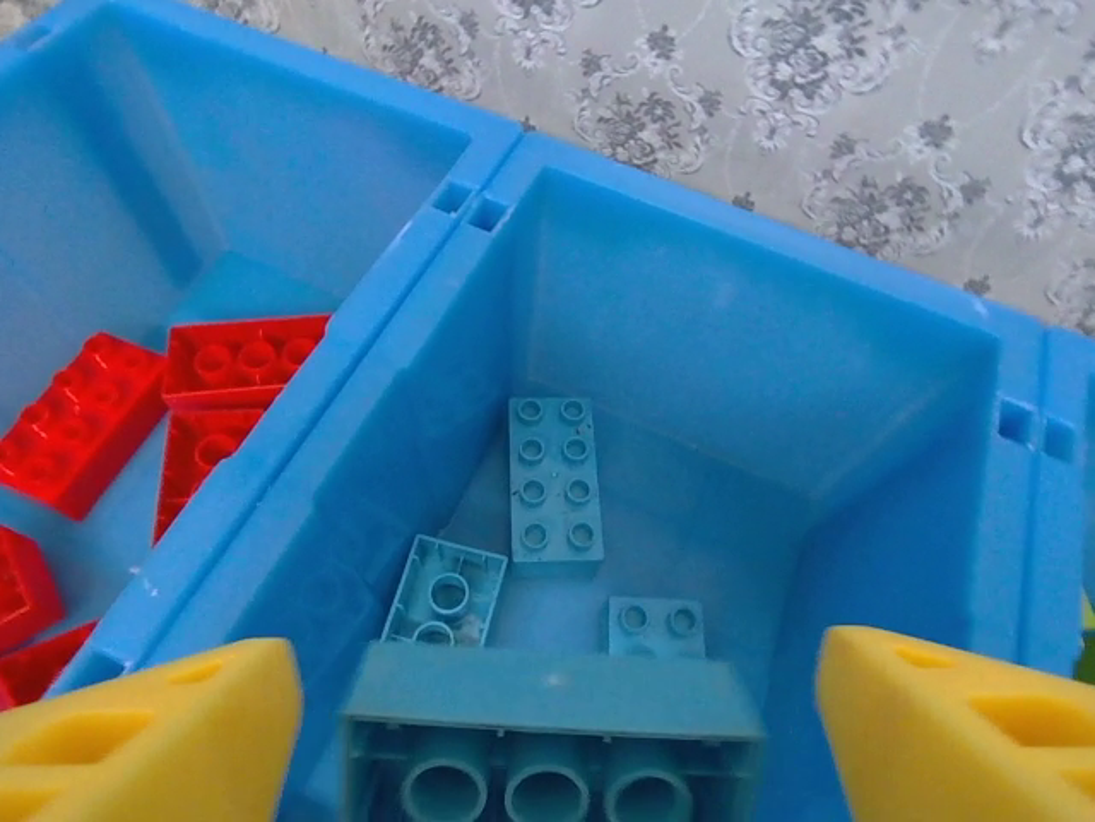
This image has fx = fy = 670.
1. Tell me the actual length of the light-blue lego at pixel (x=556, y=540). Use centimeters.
6.5 cm
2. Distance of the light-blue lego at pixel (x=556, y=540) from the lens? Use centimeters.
22.9 cm
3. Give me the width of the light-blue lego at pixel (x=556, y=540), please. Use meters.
0.031 m
